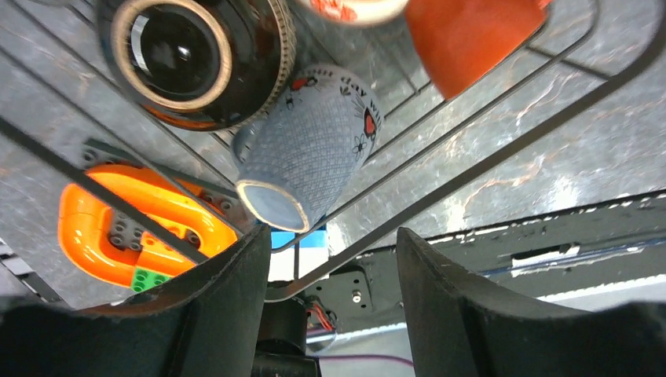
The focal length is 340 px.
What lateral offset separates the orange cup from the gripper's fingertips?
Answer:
Right: 67 mm.
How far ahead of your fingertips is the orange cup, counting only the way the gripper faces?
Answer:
About 84 mm.
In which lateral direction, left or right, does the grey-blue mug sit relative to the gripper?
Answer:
Left.
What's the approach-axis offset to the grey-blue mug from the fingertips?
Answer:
About 46 mm.
